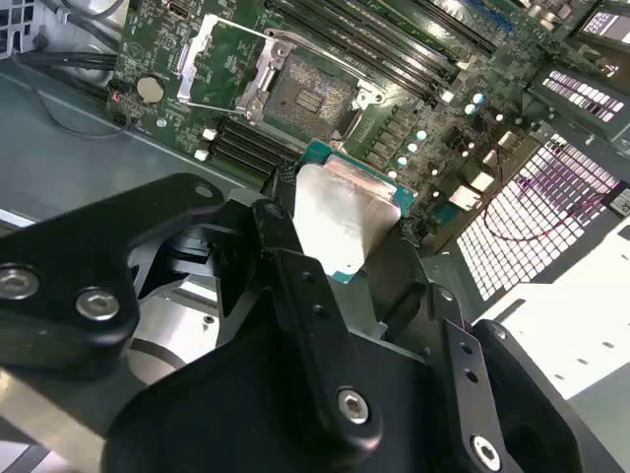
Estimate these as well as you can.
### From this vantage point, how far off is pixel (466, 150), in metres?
Roughly 0.322 m

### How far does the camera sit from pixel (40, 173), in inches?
Roughly 9.3 in

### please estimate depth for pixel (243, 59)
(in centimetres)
Roughly 29.1 cm

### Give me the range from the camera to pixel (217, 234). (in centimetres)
Roughly 10.2 cm

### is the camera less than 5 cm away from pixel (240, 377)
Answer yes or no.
No

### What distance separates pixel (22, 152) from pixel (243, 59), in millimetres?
Roughly 161 mm

